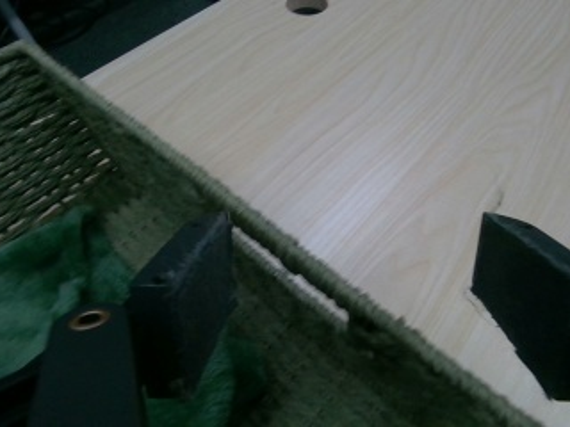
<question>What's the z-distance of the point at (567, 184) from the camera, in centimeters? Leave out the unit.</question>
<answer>29.2</answer>
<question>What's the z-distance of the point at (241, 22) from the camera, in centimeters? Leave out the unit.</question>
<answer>43.9</answer>
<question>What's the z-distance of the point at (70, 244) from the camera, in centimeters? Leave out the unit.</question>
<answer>25.5</answer>
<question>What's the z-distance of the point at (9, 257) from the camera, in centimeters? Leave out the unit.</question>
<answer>24.7</answer>
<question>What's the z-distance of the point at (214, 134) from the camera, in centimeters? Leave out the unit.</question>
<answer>34.5</answer>
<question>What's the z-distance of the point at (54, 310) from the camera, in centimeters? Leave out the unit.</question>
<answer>22.2</answer>
